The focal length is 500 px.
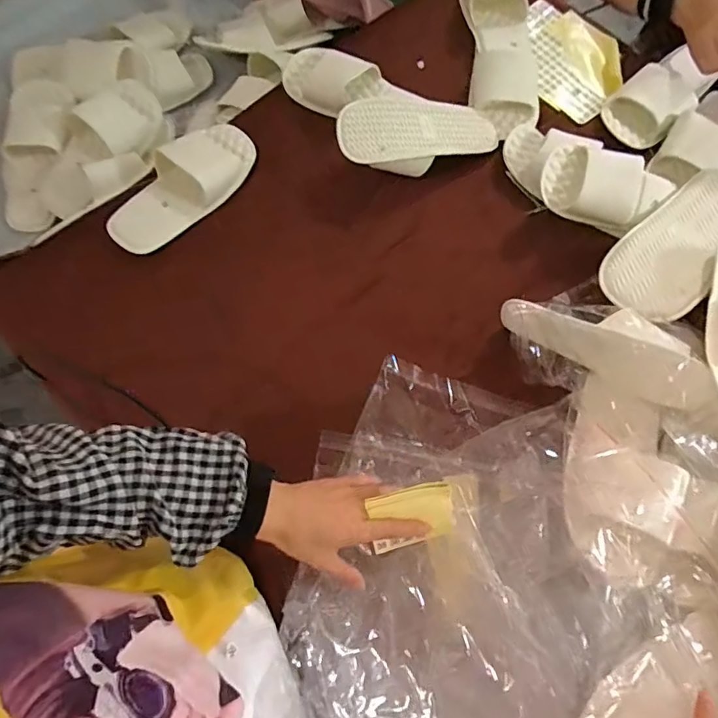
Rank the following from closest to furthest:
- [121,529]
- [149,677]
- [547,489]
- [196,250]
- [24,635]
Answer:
[24,635], [149,677], [121,529], [547,489], [196,250]

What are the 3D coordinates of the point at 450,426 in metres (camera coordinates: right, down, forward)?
(0.108, 0.079, 0.591)

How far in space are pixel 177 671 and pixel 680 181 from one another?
824mm

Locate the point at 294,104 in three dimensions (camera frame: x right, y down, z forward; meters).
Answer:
(-0.093, -0.369, 0.728)

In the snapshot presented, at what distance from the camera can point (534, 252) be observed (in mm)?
677

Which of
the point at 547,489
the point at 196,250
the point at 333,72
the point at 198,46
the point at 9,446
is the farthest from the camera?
the point at 198,46

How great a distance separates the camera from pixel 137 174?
68.5cm

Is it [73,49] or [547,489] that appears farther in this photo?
[73,49]

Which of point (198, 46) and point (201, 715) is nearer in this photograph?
point (201, 715)

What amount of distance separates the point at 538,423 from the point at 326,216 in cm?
37.7

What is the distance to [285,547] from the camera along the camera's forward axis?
457 mm

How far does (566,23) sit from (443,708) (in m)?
0.945

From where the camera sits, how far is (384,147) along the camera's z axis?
66.2cm

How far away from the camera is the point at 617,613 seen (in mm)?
475

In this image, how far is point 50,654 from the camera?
264mm

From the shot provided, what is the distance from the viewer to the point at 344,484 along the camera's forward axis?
51.0 cm

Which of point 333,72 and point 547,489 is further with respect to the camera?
point 333,72

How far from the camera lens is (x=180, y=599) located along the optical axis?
16.45 inches

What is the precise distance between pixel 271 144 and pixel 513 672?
68.4 cm

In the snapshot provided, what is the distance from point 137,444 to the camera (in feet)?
1.385

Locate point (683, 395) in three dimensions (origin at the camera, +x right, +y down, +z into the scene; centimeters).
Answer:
(33.9, 3.8, 52.6)

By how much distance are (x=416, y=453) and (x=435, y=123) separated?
0.450 meters

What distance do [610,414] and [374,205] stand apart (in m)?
0.395
